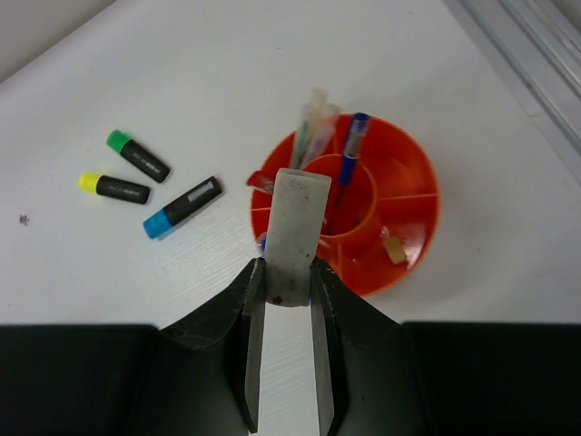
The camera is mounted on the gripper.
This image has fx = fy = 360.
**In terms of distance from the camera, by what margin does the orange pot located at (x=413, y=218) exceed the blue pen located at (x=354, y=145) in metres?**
0.087

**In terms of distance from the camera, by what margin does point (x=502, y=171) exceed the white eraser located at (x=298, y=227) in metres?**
0.191

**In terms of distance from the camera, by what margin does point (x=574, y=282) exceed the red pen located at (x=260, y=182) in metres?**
0.062

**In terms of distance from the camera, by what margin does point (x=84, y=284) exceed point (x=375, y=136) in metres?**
0.141

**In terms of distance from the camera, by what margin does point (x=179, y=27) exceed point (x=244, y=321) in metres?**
0.394

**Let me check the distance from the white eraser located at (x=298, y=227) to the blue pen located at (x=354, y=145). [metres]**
0.115

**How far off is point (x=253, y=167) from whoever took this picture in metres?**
0.411

